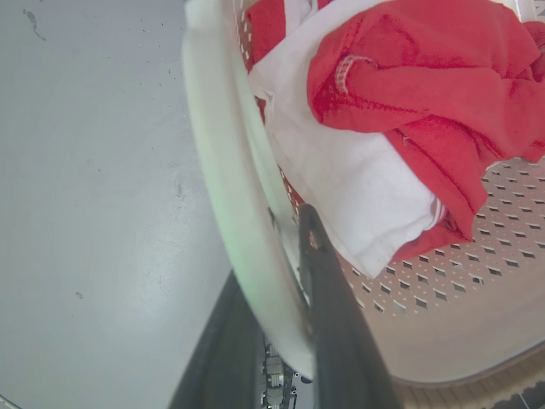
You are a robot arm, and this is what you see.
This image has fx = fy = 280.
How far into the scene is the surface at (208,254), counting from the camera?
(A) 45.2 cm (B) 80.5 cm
A
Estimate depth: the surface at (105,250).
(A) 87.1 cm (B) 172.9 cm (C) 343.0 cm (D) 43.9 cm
D
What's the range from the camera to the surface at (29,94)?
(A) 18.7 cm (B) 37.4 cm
B
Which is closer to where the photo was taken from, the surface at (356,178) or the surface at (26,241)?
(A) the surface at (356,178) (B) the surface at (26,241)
A
